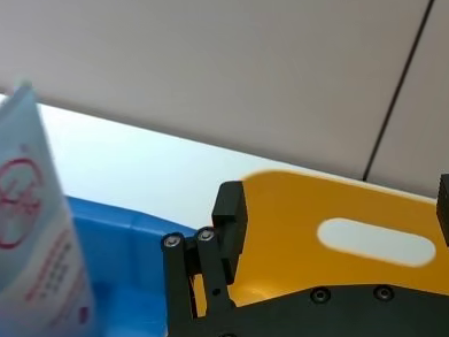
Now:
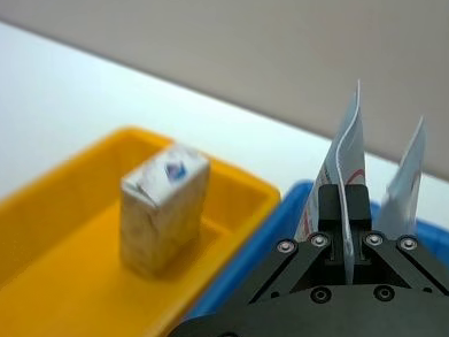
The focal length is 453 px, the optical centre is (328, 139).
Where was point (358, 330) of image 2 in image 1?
moved
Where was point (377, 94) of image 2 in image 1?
[80, 33]
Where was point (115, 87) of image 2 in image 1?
out of view
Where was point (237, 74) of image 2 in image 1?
out of view
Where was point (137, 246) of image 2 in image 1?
out of view
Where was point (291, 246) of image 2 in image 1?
on the gripper
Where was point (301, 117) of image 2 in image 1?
out of view
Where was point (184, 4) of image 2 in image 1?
out of view
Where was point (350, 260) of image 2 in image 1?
moved
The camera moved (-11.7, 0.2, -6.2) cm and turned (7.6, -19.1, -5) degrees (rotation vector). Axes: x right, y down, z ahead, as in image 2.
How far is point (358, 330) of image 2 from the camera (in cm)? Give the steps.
Match in image 1: it moved, so can't triangulate
Depth by eye ≈ 11.1 cm
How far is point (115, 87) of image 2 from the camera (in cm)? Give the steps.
Match in image 1: out of view, so can't triangulate
Depth by eye ≈ 57.2 cm
